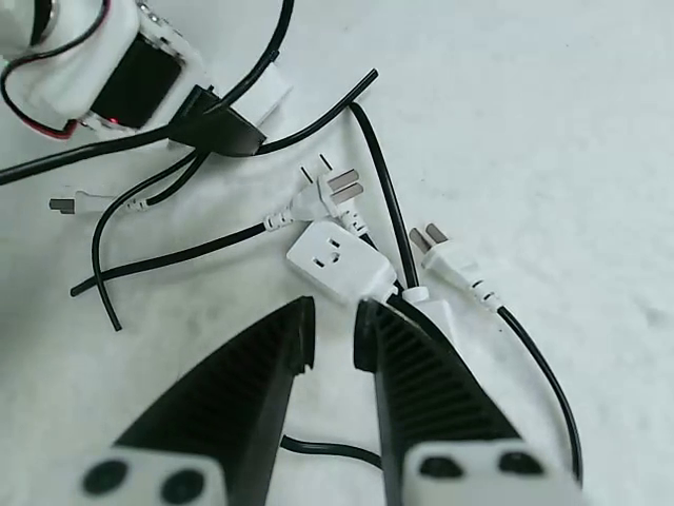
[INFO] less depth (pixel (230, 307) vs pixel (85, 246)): pixel (230, 307)
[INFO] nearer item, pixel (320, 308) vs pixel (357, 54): pixel (320, 308)
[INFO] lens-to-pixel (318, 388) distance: 228 mm
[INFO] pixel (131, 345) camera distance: 261 mm
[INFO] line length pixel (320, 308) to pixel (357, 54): 160 mm
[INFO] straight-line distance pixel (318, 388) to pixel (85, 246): 174 mm
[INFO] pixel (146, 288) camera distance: 272 mm
